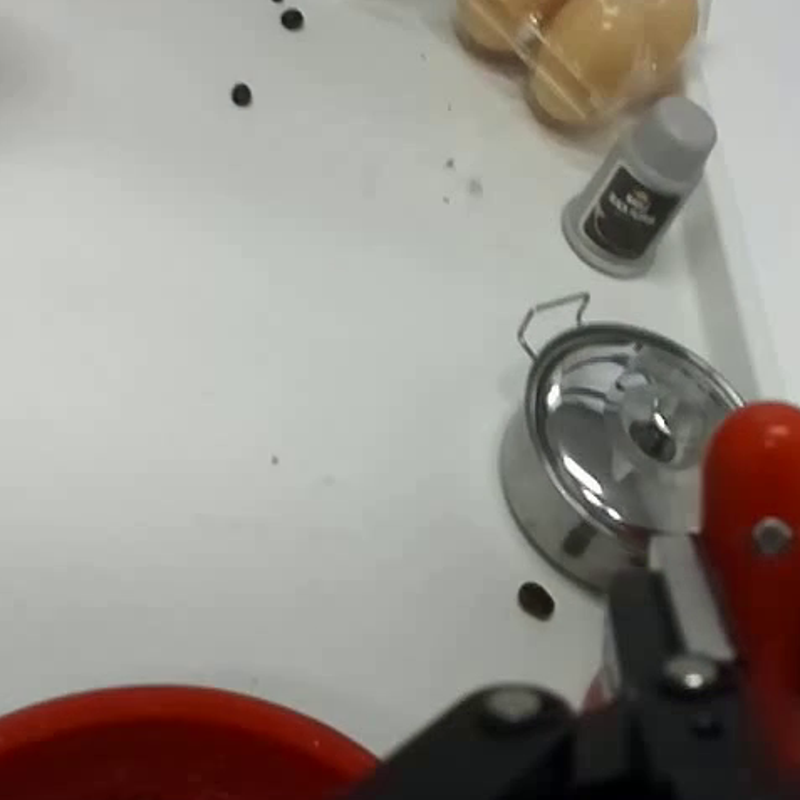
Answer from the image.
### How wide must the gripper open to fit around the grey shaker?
Approx. 0.037 m.

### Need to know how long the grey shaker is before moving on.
Approx. 0.078 m.

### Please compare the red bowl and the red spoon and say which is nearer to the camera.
The red spoon.

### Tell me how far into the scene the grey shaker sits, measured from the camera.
Approx. 0.490 m.

